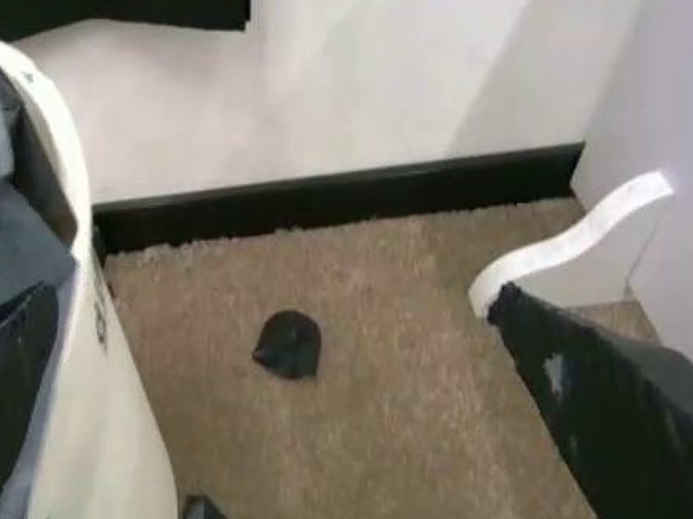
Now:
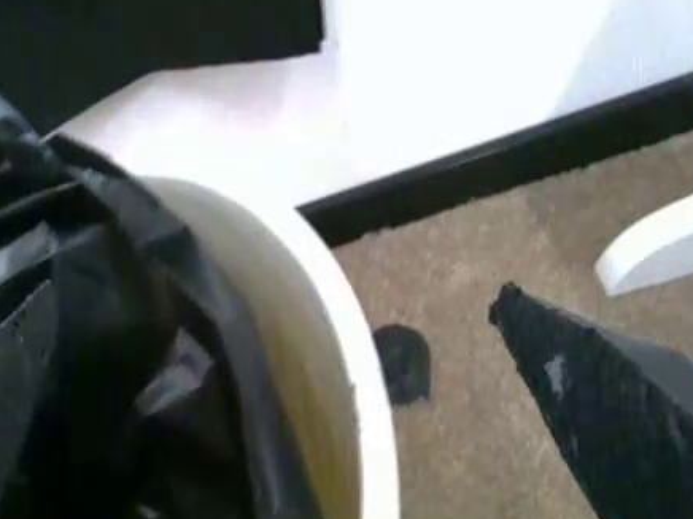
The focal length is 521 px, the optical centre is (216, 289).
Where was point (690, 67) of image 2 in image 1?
[557, 140]
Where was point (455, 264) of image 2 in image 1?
[353, 269]
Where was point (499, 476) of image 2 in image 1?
[366, 452]
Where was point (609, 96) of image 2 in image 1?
[494, 149]
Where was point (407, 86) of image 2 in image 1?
[324, 94]
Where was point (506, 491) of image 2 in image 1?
[370, 465]
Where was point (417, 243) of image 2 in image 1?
[323, 246]
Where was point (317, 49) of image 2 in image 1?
[243, 30]
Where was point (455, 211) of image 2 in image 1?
[359, 225]
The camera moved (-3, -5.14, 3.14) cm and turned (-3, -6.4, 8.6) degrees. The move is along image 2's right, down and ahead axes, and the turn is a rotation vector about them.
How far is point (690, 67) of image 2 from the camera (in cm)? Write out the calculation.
Match in image 1: (557, 140)
Lens distortion: small, but non-square pixels can throw off triangulation
Depth ≈ 44.9 cm
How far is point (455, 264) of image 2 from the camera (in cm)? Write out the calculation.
Match in image 1: (353, 269)
Lens distortion: small
Without the rotation = (353, 269) rotated by (3, 6.4, -8.6) degrees = (411, 215)
Disparity in y = 215 - 264 = -49 px
Pixels from centre = 215 - 289 = -74 px
Depth = (focal length · move down - pixels from centre · move ahead) / disparity = (521 · (-5.14) - (-74) · 3.14) / (-49) = (-2677.94 - (-232.36)) / (-49) = -2445.58 / (-49) = 49.9 cm
